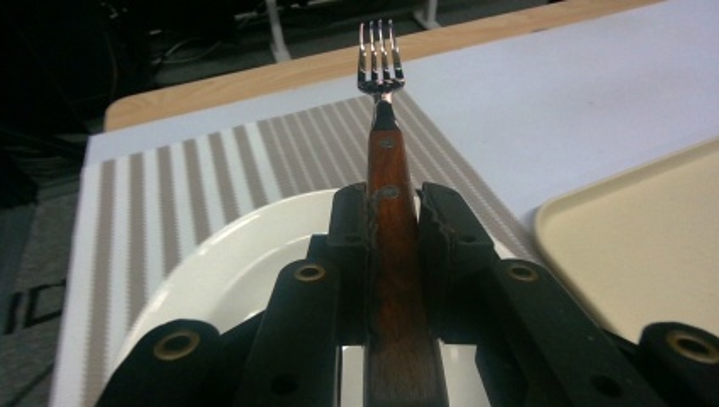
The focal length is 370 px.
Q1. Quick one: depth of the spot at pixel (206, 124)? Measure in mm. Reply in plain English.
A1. Relative to the camera, the spot at pixel (206, 124) sits at a depth of 346 mm.

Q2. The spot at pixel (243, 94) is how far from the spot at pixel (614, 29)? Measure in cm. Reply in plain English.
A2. Measured in 3D, the distance from the spot at pixel (614, 29) to the spot at pixel (243, 94) is 45.6 cm.

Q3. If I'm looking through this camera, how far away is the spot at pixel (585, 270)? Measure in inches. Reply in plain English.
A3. In camera coordinates, the spot at pixel (585, 270) has a depth of 9.2 in.

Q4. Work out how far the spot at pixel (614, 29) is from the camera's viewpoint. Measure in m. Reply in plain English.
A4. Looking through the camera, the spot at pixel (614, 29) is about 0.450 m away.

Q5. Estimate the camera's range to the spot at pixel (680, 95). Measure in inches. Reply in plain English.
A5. From the lens, the spot at pixel (680, 95) is about 14.1 in away.

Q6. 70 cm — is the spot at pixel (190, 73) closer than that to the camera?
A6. Nope.

